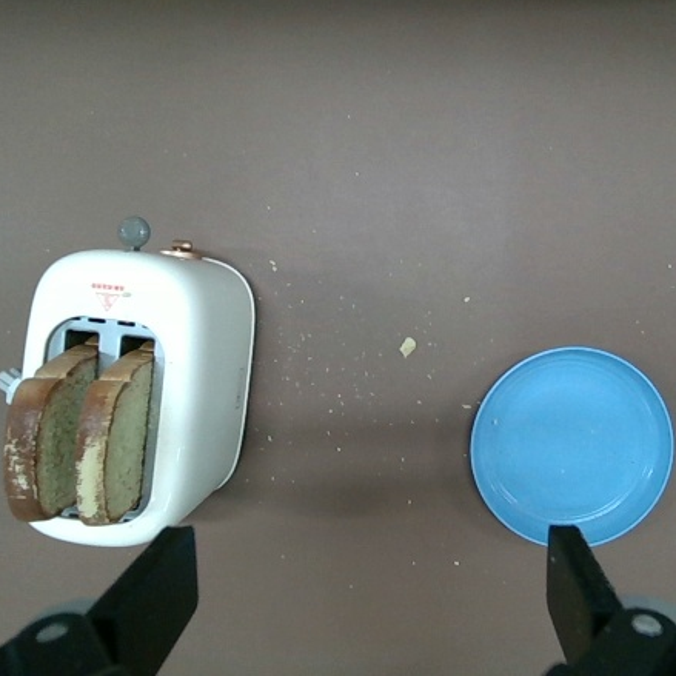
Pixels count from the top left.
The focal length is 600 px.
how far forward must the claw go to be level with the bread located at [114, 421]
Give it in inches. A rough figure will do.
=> 8 in
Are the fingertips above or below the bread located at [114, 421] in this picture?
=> Below
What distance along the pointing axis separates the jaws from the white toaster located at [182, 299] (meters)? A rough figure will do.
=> 0.28 m
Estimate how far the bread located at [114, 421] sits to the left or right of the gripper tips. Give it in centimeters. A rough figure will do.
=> Left 18 cm
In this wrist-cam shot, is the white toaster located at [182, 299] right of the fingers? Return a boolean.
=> False
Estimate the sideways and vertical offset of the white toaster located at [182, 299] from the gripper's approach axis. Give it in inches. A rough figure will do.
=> Left 6 in; up 2 in
